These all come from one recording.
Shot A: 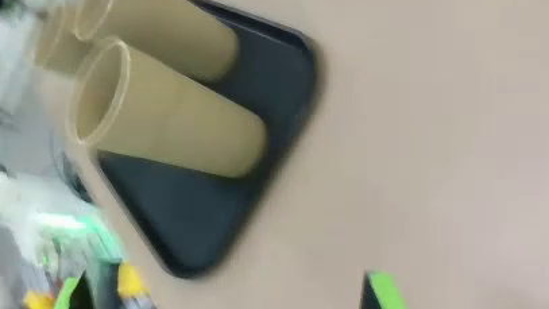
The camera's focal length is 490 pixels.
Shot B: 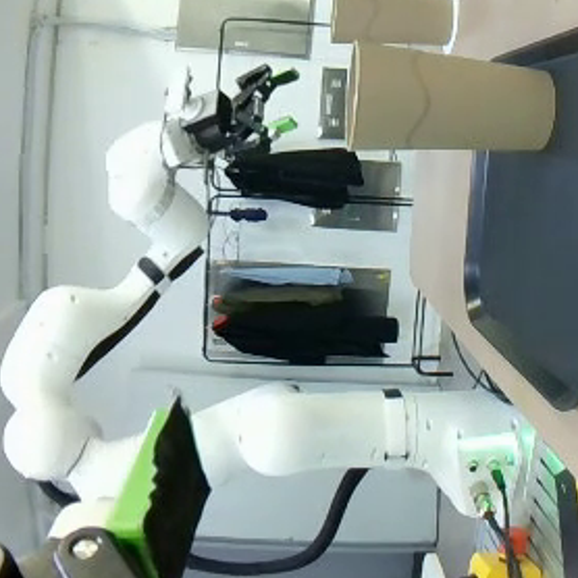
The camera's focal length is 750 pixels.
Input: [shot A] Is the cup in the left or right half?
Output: left
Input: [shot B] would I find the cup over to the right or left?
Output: right
